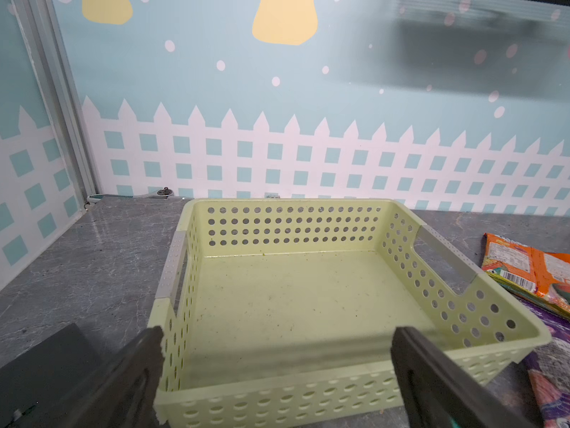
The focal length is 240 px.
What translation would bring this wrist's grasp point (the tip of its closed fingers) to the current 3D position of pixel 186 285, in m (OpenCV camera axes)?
(-0.089, 0.015, 0.126)

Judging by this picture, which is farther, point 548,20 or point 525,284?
point 548,20

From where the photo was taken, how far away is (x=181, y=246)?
214 millimetres

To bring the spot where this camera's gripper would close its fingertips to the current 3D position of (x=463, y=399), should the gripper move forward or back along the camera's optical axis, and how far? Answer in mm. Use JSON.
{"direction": "back", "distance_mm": 32}

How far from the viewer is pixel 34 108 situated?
13.31 inches

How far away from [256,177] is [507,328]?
41.0cm

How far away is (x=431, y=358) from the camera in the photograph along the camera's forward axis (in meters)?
0.078

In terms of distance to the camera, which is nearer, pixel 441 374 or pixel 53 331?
pixel 441 374

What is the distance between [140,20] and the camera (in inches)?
13.81

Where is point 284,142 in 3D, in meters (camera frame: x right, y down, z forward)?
(-0.002, -0.133, 0.470)

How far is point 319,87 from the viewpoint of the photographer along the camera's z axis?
43.2 cm

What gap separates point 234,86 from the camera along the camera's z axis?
41.1 centimetres

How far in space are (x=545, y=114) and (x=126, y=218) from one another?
83.7cm

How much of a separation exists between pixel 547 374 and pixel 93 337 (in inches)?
16.60

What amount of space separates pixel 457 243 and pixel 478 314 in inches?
9.62

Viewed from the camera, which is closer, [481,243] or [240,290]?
[240,290]

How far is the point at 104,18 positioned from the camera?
13.51 inches

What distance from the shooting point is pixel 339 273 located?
1.097 ft

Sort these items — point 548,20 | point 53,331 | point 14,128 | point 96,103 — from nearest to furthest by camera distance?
point 53,331 → point 14,128 → point 96,103 → point 548,20

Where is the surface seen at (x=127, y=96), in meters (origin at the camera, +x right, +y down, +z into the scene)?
(-0.272, -0.190, 0.395)

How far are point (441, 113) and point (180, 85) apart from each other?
1.643 ft

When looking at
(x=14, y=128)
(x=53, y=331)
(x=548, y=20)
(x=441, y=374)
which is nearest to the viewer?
(x=441, y=374)

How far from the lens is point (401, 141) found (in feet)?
1.652

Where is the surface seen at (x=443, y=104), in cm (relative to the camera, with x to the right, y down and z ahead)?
(30.9, -20.2, 47.9)

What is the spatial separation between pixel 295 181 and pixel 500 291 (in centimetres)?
36.0

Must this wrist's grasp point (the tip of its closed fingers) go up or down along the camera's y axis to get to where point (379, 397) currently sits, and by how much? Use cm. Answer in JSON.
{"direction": "down", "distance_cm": 8.3}

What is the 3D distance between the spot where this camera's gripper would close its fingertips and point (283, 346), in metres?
0.159
